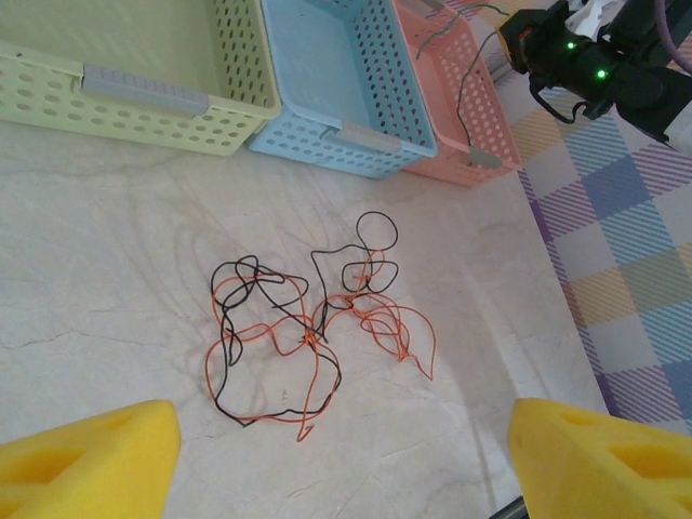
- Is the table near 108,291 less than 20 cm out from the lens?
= no
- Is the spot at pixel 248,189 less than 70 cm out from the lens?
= yes
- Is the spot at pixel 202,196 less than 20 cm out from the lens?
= no
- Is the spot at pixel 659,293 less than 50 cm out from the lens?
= no
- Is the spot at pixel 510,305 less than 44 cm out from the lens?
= no
